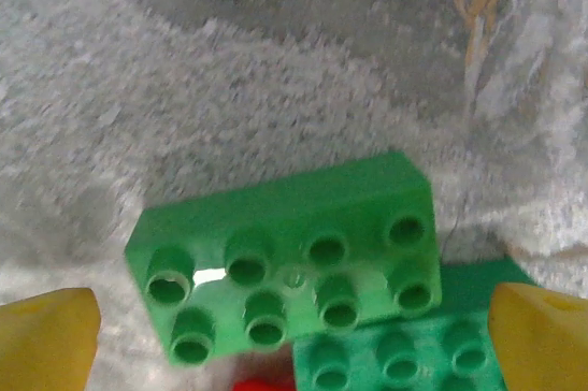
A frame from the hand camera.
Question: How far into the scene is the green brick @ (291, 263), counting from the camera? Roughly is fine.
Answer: Its depth is about 9 centimetres.

